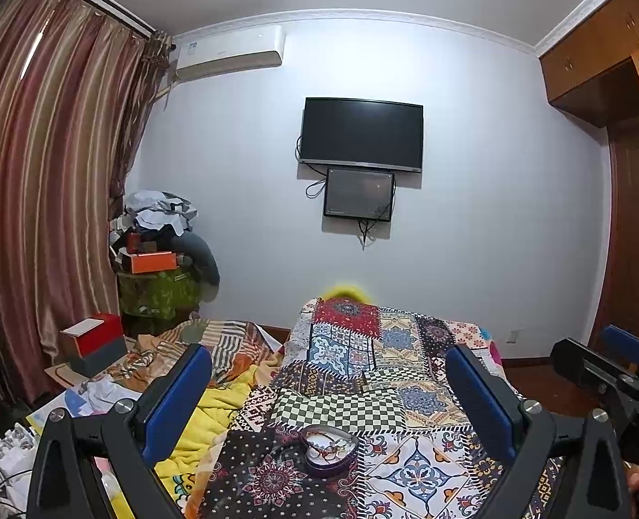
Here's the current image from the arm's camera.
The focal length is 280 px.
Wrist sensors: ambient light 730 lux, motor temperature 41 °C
Where along the depth axis is the patchwork quilt at 419,470, counting from the camera? Reply in plain English. -> Estimated at 0.35 m.
For this photo, is the surface at 420,376 or the surface at 464,208 closer to the camera? Reply in plain English. -> That would be the surface at 420,376.
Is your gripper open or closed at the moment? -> It's open.
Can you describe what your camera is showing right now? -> It shows a cluttered bedroom with a patchwork-covered bed, dark screens mounted on a pale wall, an air conditioner and striped curtains, with my gripper's jaws in the foreground.
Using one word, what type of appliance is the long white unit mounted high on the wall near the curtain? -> Conditioner
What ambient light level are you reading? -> 730 lux
